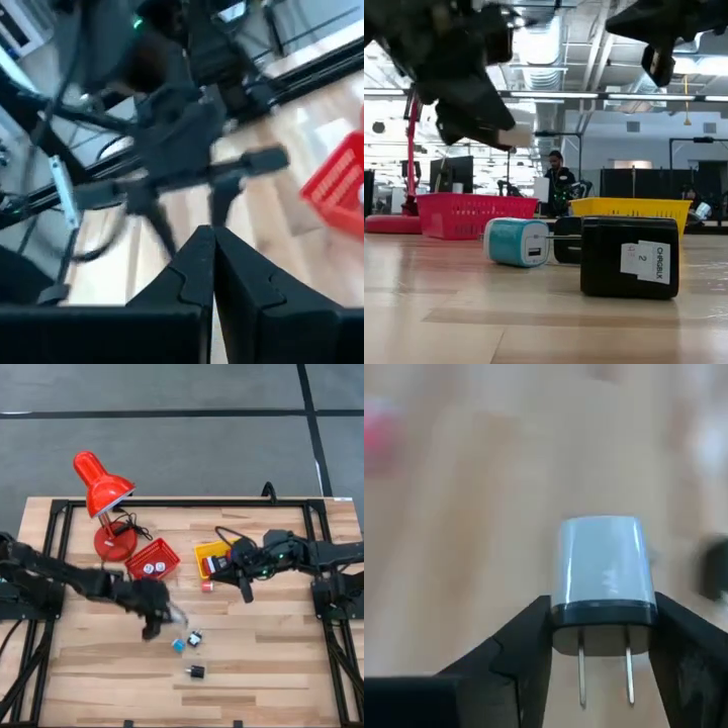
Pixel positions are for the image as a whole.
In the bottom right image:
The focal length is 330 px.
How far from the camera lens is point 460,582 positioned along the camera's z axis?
0.20m

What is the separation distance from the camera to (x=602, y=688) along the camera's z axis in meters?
0.20

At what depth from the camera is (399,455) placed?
22.5cm

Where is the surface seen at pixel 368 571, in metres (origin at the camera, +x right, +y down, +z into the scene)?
(-0.099, 0.015, 0.191)

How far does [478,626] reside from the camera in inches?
7.60

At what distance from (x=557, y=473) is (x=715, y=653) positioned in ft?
0.67

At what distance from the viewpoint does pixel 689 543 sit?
25.6cm

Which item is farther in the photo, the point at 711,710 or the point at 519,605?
the point at 519,605

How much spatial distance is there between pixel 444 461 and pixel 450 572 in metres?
0.08

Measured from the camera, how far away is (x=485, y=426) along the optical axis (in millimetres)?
252

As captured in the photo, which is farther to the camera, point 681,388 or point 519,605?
point 681,388

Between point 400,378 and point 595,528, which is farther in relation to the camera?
point 400,378

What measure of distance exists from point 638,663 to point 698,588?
7.4cm

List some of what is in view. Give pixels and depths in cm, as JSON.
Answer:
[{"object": "white wall charger", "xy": [602, 570], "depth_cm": 8.7}]

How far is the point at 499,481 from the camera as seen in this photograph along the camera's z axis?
0.23m

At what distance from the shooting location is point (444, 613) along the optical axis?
0.19 m

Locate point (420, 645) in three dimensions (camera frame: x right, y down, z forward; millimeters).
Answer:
(-68, 54, 182)

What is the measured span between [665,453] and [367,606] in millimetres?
259
